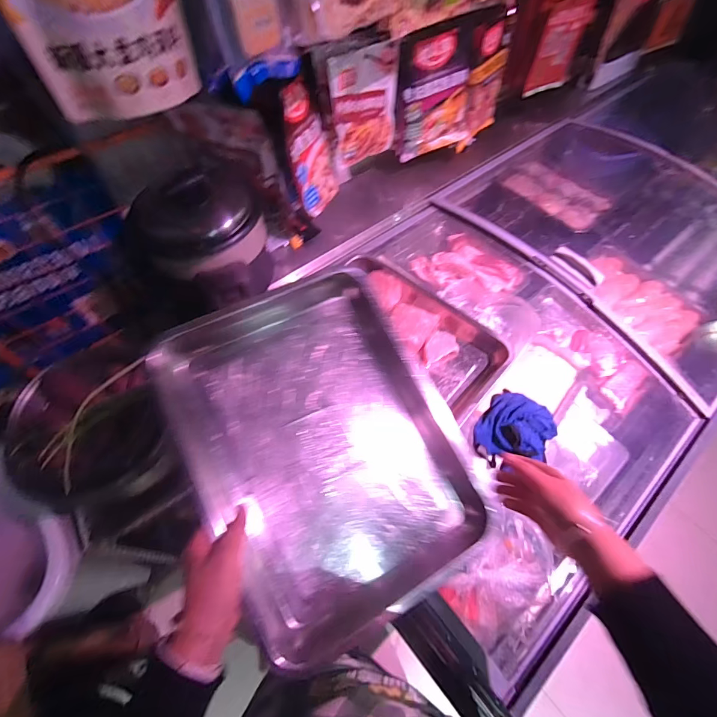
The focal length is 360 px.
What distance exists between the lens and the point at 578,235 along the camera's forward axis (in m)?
1.22

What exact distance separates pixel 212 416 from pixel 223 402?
20 mm

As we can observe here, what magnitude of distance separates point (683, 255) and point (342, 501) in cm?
152.6

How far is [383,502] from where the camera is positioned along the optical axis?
1.504 feet

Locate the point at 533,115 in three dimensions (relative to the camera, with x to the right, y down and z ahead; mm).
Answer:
(560, -777, 1157)

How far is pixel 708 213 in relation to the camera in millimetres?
1286

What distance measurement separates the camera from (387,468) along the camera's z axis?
470 mm

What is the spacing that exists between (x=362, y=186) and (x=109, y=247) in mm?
610

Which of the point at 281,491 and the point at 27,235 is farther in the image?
the point at 27,235

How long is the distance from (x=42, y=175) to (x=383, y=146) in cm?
63.2

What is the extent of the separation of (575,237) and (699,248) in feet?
1.60

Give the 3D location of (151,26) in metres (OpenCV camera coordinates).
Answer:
(-0.236, -0.377, 0.411)

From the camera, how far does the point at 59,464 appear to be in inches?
25.65

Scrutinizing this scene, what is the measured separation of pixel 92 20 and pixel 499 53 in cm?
87.0

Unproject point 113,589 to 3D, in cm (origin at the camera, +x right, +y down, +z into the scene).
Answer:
(-67.3, 63.5, 100.6)

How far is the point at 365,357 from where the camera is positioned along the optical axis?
1.611 feet

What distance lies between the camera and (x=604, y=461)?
0.83 m

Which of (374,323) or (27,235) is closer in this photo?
(374,323)

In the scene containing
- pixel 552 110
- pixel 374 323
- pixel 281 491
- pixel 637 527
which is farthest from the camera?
pixel 552 110

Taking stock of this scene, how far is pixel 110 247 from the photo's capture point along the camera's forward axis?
712 mm

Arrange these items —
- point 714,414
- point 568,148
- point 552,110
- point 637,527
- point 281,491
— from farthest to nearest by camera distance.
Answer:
1. point 568,148
2. point 552,110
3. point 714,414
4. point 637,527
5. point 281,491

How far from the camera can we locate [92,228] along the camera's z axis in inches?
26.42
